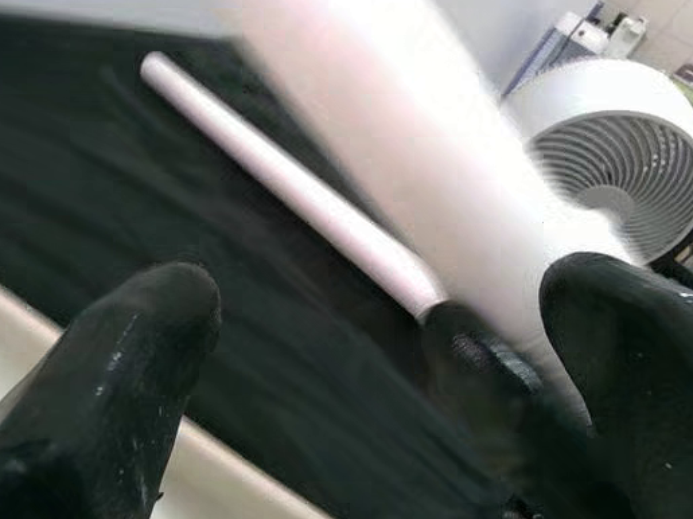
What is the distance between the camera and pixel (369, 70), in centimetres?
That's 11.0 centimetres.
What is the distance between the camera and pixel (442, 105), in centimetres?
That's 11.0 centimetres.
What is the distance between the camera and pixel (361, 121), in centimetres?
That's 11.4 centimetres.
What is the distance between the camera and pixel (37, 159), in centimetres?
That's 36.6 centimetres.
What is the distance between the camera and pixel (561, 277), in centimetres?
That's 9.2 centimetres.
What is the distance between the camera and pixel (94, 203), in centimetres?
That's 36.0 centimetres.
